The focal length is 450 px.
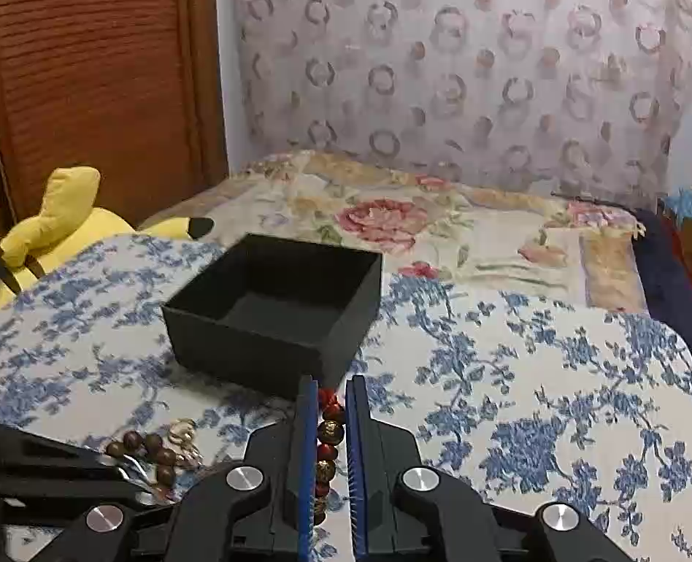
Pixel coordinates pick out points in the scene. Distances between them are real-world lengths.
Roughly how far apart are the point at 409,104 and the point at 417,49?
272 millimetres

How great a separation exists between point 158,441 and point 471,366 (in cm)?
22.9

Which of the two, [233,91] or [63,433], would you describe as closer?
[63,433]

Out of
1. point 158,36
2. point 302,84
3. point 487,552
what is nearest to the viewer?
point 487,552

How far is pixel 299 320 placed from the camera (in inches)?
15.18

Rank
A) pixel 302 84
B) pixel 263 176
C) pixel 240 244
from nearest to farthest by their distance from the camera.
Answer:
pixel 240 244
pixel 263 176
pixel 302 84

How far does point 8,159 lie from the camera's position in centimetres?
75.2

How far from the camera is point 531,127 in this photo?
1.892 metres

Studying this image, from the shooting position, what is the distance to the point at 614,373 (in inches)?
12.23

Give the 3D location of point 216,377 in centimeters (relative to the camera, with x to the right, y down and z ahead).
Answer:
(-9.6, 7.2, 32.1)

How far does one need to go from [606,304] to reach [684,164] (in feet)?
4.800

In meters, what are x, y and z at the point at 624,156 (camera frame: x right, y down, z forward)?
(1.304, -0.577, 1.752)

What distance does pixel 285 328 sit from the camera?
37.5cm

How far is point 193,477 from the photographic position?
0.806 ft

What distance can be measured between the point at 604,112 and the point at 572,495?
2.023 metres

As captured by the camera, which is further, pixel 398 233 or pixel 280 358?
pixel 398 233

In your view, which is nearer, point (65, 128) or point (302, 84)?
point (65, 128)

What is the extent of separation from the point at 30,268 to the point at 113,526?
76.8 centimetres

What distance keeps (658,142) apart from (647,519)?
6.807ft

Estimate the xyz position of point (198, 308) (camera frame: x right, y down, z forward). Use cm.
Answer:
(-11.8, 2.2, 34.7)

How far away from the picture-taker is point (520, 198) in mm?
1359

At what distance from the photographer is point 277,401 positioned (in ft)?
0.994

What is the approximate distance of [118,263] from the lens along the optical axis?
0.478 m
